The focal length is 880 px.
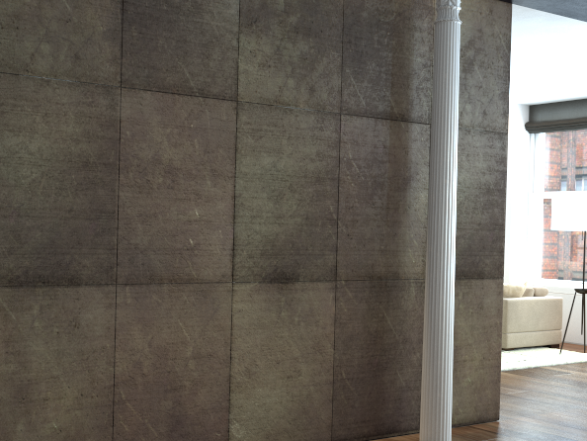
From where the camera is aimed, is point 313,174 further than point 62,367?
Yes

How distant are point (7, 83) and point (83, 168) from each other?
55cm

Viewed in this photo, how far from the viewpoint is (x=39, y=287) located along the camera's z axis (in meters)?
4.15

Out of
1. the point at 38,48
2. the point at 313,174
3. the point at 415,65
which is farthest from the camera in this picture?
the point at 415,65

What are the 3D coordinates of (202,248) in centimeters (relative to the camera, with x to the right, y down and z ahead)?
(-50, 15, 472)

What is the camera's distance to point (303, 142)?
515cm

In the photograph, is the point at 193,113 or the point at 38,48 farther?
the point at 193,113

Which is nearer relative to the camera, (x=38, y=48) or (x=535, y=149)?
(x=38, y=48)

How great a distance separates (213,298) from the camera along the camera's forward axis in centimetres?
477

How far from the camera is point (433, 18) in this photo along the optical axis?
19.0 ft

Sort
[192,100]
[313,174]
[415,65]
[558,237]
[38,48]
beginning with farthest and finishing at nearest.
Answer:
[558,237], [415,65], [313,174], [192,100], [38,48]

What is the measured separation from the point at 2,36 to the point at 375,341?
9.47ft

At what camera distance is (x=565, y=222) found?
31.4ft

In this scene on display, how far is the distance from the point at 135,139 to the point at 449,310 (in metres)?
2.24

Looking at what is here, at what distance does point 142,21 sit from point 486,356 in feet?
10.9

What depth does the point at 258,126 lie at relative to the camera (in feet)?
16.2

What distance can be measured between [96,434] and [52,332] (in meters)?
0.58

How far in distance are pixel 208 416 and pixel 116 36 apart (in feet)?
6.83

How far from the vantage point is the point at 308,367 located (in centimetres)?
519

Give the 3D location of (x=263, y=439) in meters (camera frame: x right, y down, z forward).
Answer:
(-0.17, 1.25, 4.99)

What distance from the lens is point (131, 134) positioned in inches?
175

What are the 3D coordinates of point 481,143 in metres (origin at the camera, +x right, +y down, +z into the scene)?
(1.27, -0.52, 6.10)

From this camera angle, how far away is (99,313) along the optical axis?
14.3ft
